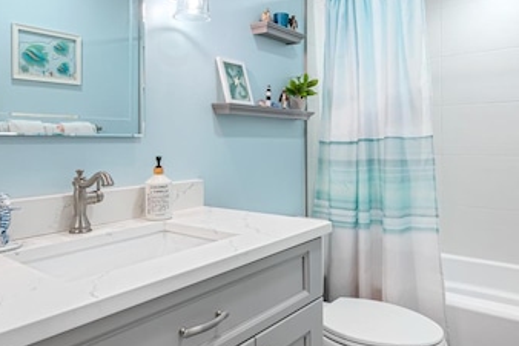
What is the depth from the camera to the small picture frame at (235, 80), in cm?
172.3
